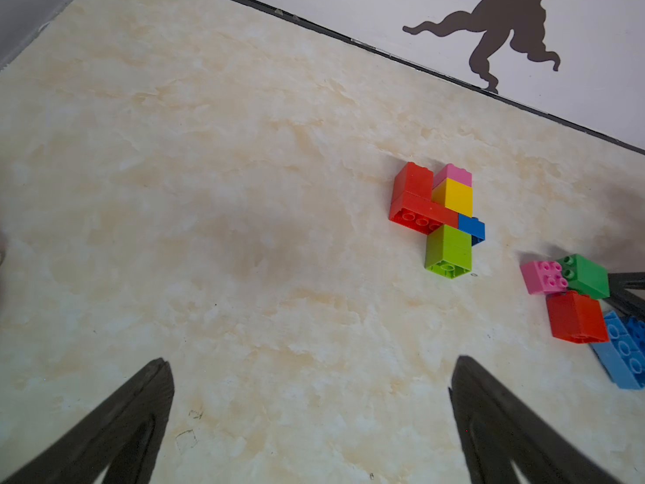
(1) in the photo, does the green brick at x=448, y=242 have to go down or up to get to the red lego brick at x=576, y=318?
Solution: down
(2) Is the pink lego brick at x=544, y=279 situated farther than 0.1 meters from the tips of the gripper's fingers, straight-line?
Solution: yes
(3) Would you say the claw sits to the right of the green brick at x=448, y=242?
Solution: no
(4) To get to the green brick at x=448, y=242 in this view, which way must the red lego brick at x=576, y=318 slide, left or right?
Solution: left
